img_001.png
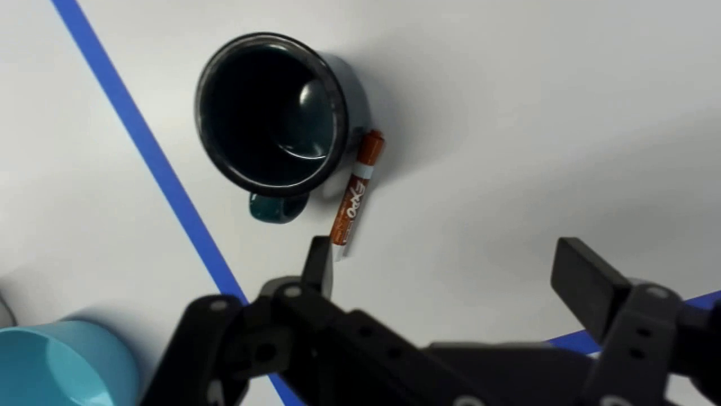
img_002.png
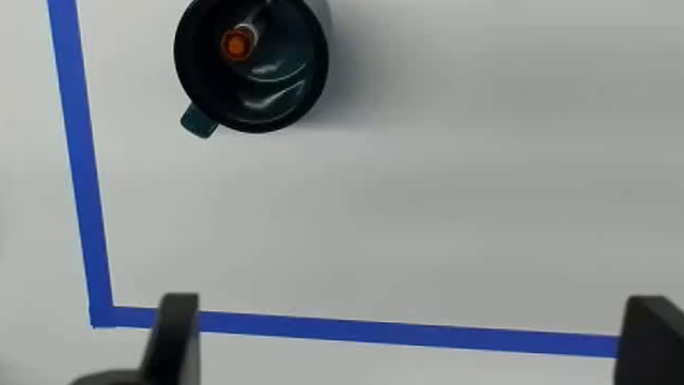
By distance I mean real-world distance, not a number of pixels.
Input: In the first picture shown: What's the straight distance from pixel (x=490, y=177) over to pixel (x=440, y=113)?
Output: I'd say 6.7 cm.
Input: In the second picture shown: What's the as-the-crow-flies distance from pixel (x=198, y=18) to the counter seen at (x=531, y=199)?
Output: It's about 31.0 cm.
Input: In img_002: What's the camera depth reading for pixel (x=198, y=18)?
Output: It's 51.0 cm away.
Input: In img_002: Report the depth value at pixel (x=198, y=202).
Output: Somewhere near 67.1 cm.
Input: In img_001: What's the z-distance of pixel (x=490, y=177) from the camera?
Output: About 33.8 cm from the camera.
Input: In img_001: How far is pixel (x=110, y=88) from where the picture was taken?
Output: The camera is 38.1 cm from pixel (x=110, y=88).
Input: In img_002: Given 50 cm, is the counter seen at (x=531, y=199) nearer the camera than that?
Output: Nope
